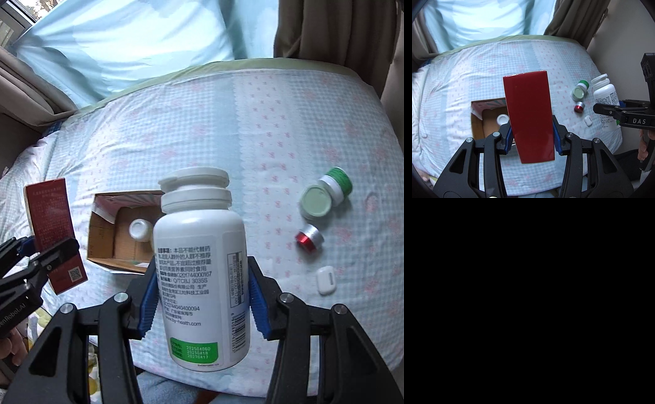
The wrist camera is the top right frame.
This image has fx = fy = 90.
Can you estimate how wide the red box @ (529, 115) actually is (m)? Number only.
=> 0.040
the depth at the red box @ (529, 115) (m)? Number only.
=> 0.084
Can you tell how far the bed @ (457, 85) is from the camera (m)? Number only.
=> 0.423
